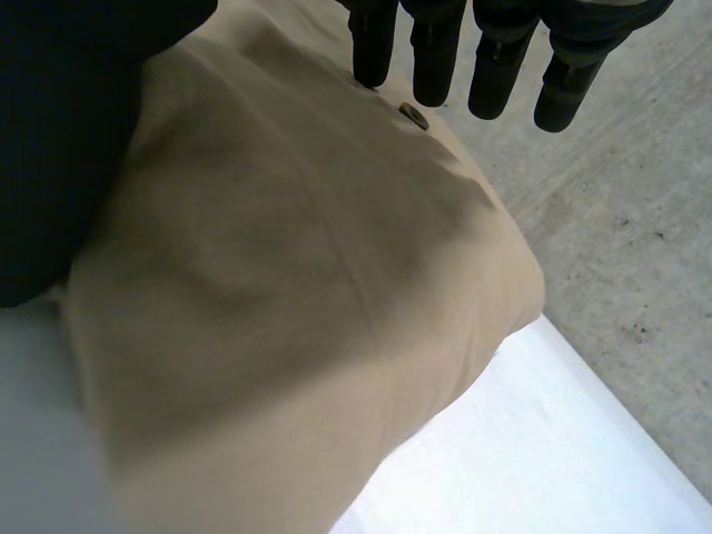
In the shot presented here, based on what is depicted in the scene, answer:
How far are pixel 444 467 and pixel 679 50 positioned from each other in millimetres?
626

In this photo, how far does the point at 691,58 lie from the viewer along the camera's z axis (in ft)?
1.72

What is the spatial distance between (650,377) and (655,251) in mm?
152

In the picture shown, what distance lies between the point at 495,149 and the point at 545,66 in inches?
5.11

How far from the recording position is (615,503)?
243 millimetres

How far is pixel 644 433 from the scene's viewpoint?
1.645ft

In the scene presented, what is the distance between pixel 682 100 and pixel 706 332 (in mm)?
277

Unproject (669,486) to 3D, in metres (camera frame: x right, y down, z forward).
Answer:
(0.281, 0.198, 0.385)

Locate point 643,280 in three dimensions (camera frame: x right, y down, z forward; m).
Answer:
(0.357, 0.021, 0.533)

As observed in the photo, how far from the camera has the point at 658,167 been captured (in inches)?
20.98

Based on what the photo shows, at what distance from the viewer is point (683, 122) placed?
0.52 metres

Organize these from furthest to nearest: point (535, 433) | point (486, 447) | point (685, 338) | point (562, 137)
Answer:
point (562, 137) → point (685, 338) → point (535, 433) → point (486, 447)

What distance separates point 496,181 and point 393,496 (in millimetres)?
583

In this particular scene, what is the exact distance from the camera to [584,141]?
1.898ft

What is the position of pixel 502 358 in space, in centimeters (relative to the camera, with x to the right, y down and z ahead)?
(9.6, 6.1, 28.1)

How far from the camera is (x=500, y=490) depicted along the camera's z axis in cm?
16.2

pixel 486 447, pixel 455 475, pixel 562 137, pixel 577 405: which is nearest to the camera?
pixel 455 475

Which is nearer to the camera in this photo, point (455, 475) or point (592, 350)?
point (455, 475)

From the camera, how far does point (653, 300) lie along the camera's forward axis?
526 mm

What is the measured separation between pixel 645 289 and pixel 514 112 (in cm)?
29.6

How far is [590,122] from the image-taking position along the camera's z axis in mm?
576

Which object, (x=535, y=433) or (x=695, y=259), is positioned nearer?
(x=535, y=433)

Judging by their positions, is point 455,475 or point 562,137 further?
point 562,137
